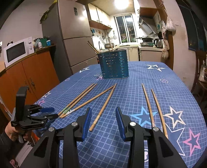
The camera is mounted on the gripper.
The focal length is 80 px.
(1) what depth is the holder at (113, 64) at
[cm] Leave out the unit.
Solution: 36.9
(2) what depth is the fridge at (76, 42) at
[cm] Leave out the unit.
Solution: 85.6
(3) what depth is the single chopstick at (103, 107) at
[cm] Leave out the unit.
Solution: 23.1
